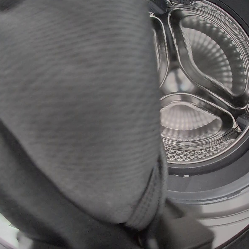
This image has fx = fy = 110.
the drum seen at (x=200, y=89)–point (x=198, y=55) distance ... 107 mm
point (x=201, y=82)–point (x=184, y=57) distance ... 92 mm
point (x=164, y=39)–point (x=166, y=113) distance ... 262 mm
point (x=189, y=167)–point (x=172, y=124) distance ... 252 mm
